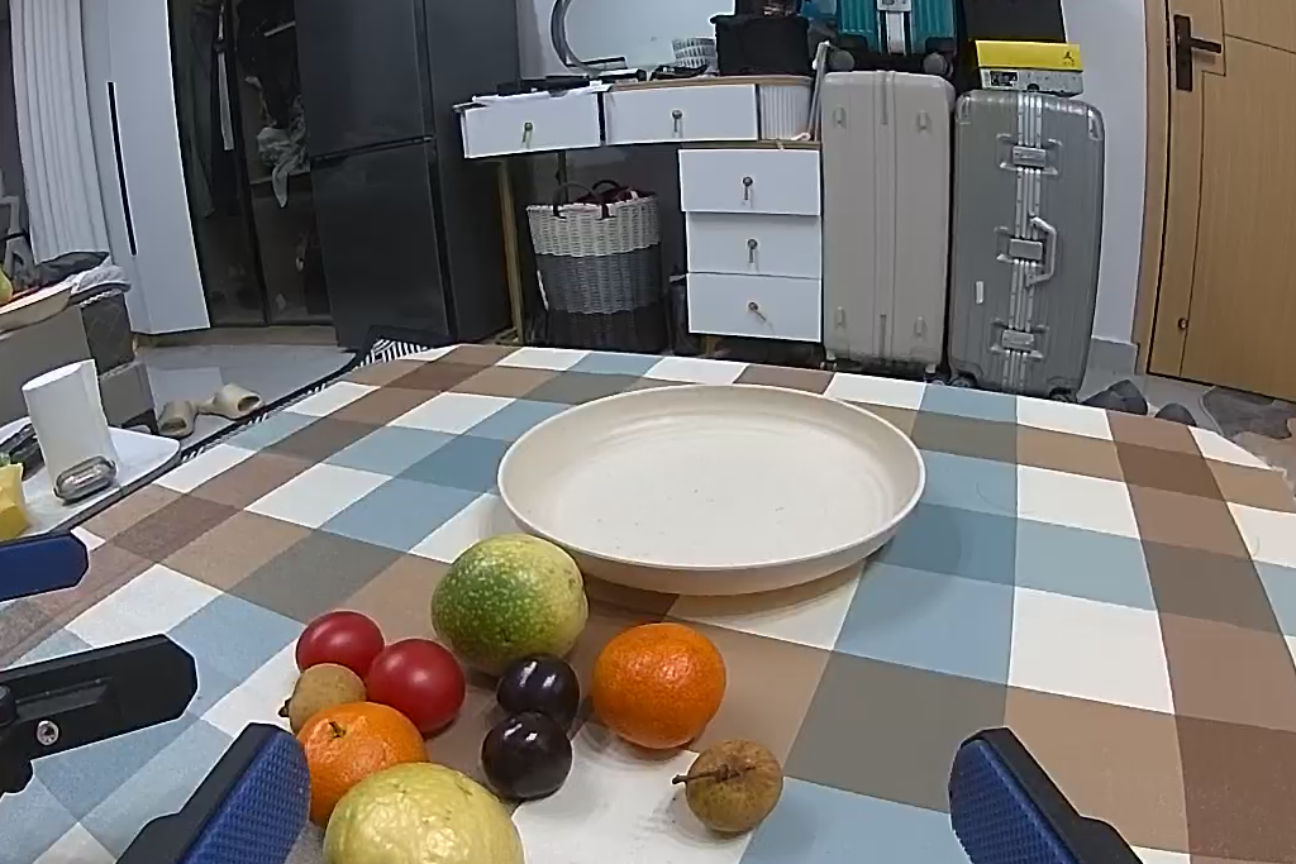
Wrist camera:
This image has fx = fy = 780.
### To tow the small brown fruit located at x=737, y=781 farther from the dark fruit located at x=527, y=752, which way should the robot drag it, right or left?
Right

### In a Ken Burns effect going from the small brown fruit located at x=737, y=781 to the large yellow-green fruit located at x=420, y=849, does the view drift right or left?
Left

